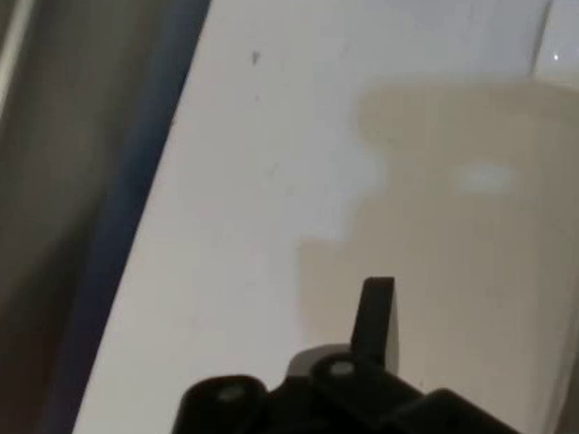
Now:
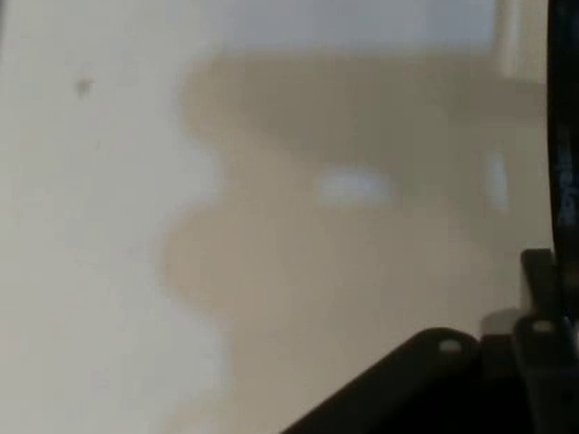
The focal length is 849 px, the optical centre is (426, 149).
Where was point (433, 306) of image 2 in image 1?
[468, 239]
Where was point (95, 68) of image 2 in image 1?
[264, 46]
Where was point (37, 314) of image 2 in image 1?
[204, 210]
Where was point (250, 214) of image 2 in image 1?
[352, 158]
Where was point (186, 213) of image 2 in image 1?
[310, 152]
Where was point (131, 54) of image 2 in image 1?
[289, 39]
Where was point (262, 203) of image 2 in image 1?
[361, 151]
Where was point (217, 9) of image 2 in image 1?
[349, 15]
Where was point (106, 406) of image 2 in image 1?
[240, 279]
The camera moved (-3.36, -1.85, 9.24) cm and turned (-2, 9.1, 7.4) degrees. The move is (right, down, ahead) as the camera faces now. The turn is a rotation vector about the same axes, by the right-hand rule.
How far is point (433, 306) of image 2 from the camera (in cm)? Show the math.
Match in image 1: (468, 239)
Lens distortion: small
Without the rotation = (468, 239) rotated by (2, -9.1, -7.4) degrees = (343, 212)
Shift in y = 212 − 306 = -94 px
Pixels from centre = 212 − 149 = 63 px
Depth = (focal length × move down − pixels from centre × move ahead) / shift = (849 × (-1.85) − 63 × 9.24) / (-94) = (-1570.65 − 582.12) / (-94) = -2152.77 / (-94) = 22.9 cm
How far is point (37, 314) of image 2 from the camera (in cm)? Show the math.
Match in image 1: (204, 210)
Lens distortion: small
Without the rotation = (204, 210) rotated by (2, -9.1, -7.4) degrees = (62, 221)
Shift in y = 221 − 314 = -93 px
Pixels from centre = 221 − 149 = 72 px
Depth = (focal length × move down − pixels from centre × move ahead) / shift = (849 × (-1.85) − 72 × 9.24) / (-93) = (-1570.65 − 665.28) / (-93) = -2235.93 / (-93) = 24.0 cm
